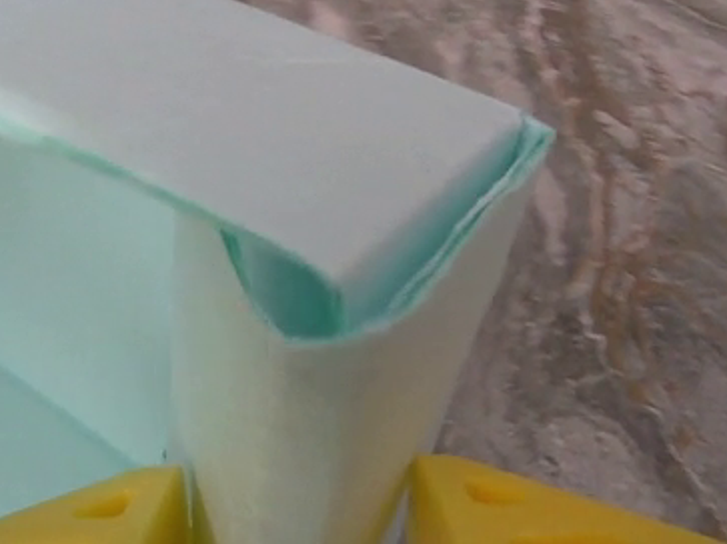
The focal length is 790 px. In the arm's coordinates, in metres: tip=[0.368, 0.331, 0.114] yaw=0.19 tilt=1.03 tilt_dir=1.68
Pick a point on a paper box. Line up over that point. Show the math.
Paper box: at (99, 221)
Where the gripper would land: (295, 496)
Offset right in the image ≈ -0.031 m
Offset up in the image ≈ 0.054 m
Image right, in the arm's axes = (cos(yaw), sin(yaw)) = (cos(0.19), sin(0.19)) = (0.982, 0.189)
Image up, in the arm's axes = (-sin(yaw), cos(yaw)) = (-0.189, 0.982)
Move = offset right × image right + offset up × image up = -0.031 × (0.982, 0.189) + 0.054 × (-0.189, 0.982) = (-0.041, 0.047) m
Goal = tip + move = (0.368, 0.331) + (-0.041, 0.047) = (0.327, 0.378) m
Length of the move = √((-0.041)² + 0.047²) = 0.062 m
Lined up to begin with (within 0.02 m)? 0.062 ≥ 0.02, so no
